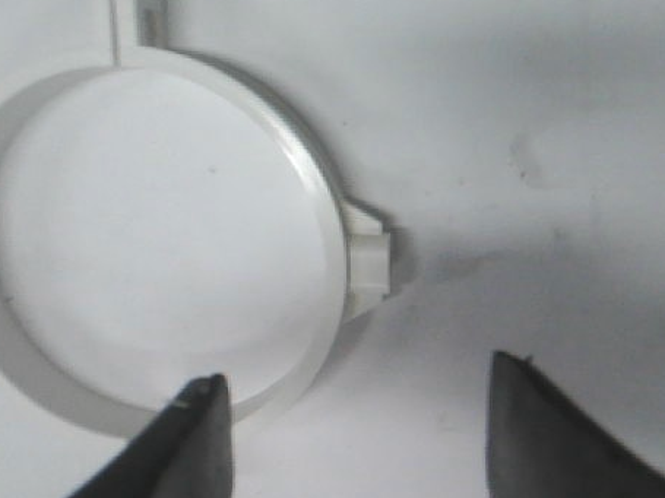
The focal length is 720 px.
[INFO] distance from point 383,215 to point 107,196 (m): 0.084
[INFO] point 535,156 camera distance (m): 0.199
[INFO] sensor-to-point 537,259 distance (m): 0.205
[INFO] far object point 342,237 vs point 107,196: point 107,196
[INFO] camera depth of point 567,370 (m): 0.210
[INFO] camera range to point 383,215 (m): 0.209
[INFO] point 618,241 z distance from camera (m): 0.200
